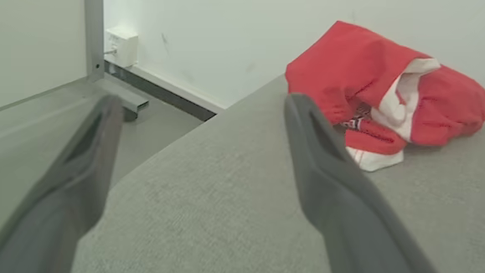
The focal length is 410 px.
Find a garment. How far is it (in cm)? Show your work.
Pixel: (401, 100)
Edges: (330, 29), (438, 145)
Span in the image = sqrt((438 - 330)^2 + (145 - 29)^2) = 158 px
Physical span ≈ 14.8 cm
Depth = focal length * physical span / span in the image = 410 * 14.8 / 158 = 38.4 cm
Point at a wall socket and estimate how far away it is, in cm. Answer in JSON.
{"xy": [121, 39], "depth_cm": 110.6}
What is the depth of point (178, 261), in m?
0.287
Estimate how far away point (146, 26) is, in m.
1.078
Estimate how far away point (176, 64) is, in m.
1.051
